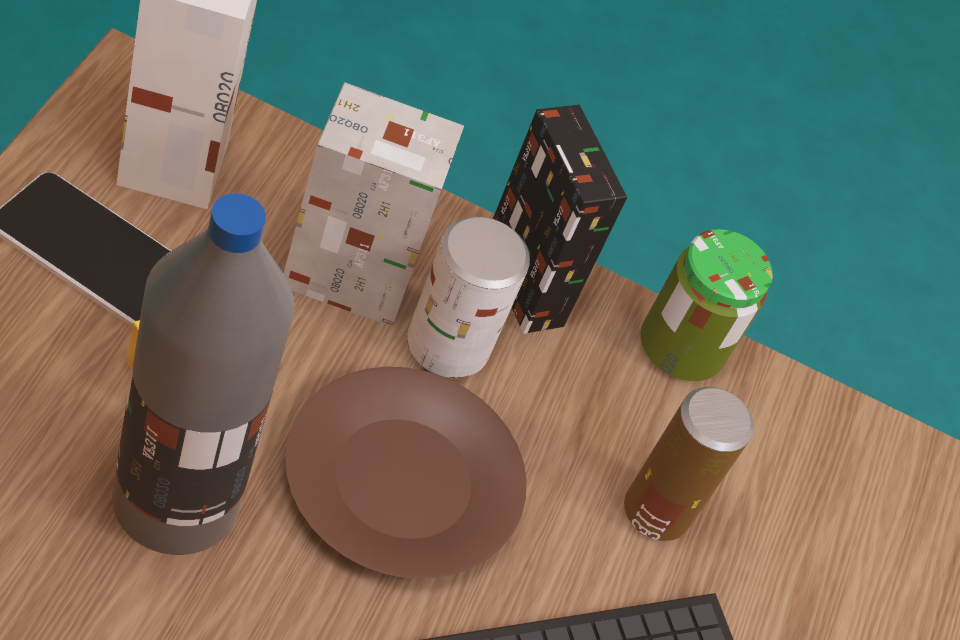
How far from the plate at pixel [406, 472] is the surface at [159, 270], in cm? Answer in JSON. -> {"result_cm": 31}
please estimate depth for the plate at pixel [406, 472]
Report lengths in cm. Answer in JSON. -> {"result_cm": 124}
Compute the norm of the vector from the box at pixel [559, 213] to the phone at pixel [82, 243]. Report lengths in cm. Answer in JSON. -> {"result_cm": 36}
Depth to the phone at pixel [82, 243], please. Report lengths in cm. Answer in JSON. -> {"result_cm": 128}
Which has the larger distance to the camera, the box at pixel [559, 213] or the surface at [159, 270]? Answer in JSON. -> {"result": "box at pixel [559, 213]"}
From this vantage point, how far off is the surface at [552, 11], in cm? Answer in JSON. -> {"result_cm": 279}
What is the depth value of the surface at [154, 485], in cm? Answer in JSON. -> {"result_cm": 110}
